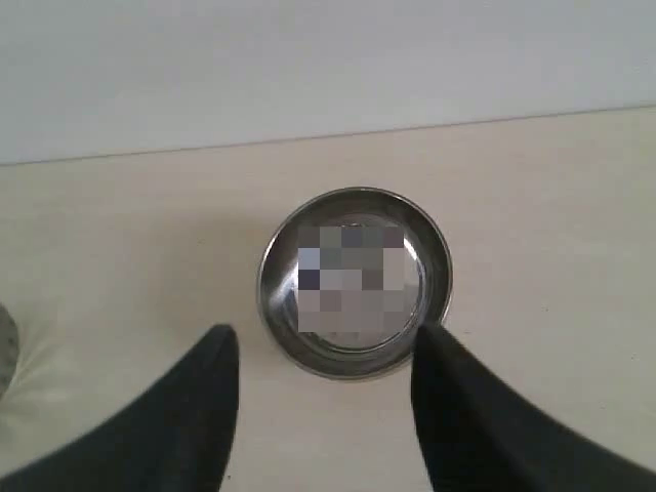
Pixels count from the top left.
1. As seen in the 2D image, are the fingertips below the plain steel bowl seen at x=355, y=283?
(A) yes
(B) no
A
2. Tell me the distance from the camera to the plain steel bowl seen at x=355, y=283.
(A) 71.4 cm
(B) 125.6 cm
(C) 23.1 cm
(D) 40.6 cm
D
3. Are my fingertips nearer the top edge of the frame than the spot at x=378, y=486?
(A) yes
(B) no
A
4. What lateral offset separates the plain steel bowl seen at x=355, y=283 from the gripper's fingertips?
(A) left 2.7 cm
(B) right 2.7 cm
B
